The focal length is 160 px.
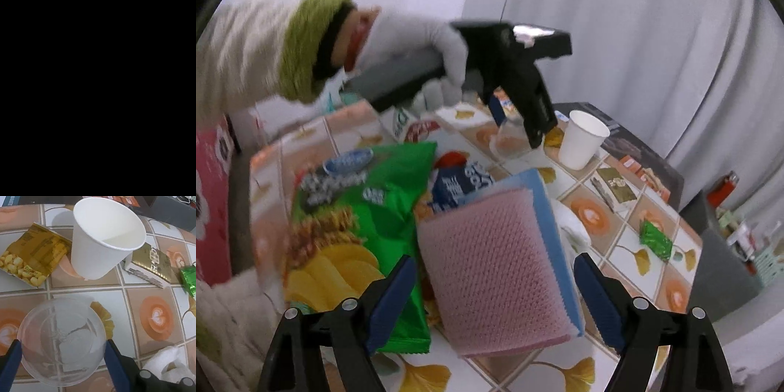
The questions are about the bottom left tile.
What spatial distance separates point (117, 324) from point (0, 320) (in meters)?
0.14

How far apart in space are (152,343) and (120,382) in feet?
0.45

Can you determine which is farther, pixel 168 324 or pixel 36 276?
pixel 168 324

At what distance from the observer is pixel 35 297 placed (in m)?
0.17

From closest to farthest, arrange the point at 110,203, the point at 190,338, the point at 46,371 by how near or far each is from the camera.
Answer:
the point at 46,371 < the point at 110,203 < the point at 190,338

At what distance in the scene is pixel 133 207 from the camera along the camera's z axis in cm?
41.1

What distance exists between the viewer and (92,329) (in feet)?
0.40

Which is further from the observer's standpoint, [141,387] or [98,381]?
[98,381]

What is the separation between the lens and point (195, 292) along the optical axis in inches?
9.74

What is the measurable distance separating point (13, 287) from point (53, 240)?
7.7cm

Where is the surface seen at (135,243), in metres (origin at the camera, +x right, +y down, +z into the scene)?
(0.038, -0.049, 0.146)

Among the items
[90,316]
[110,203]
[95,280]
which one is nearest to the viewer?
[90,316]

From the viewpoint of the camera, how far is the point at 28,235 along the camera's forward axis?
0.18 m

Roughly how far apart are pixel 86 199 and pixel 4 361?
0.519 feet

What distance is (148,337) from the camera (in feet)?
0.66

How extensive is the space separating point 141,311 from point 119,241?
3.86 inches

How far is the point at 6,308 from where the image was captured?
0.507ft

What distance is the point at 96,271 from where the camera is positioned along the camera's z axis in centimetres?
17.9

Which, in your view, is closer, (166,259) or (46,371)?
(46,371)

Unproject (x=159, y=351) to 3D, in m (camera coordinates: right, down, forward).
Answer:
(0.088, 0.074, 0.194)

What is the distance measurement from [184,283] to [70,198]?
0.32 meters

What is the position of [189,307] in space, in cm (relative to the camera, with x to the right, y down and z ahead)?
(17.1, 2.1, 25.4)

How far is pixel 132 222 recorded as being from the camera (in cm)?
15.4
